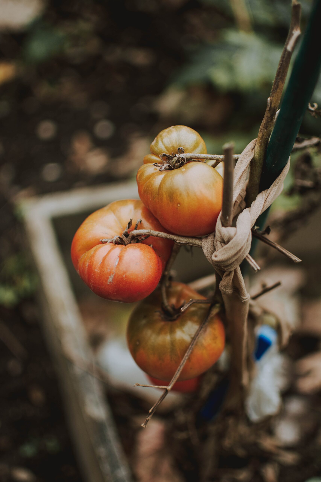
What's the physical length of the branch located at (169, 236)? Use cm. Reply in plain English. Taking its longest dimension, the branch located at (169, 236) measures about 12.9 cm.
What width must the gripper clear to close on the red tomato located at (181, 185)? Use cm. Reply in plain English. The span of the red tomato located at (181, 185) from edge to edge is 8.6 cm.
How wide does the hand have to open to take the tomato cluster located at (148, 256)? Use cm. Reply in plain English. Width-wise, the tomato cluster located at (148, 256) comes in at 12.0 cm.
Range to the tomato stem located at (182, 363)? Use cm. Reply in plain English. The tomato stem located at (182, 363) sits 40.4 cm from the camera.
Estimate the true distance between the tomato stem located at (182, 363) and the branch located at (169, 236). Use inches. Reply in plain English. The vector from the tomato stem located at (182, 363) to the branch located at (169, 236) has a length of 4.8 in.
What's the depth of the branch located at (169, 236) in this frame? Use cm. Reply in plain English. The branch located at (169, 236) is at a depth of 36.2 cm.
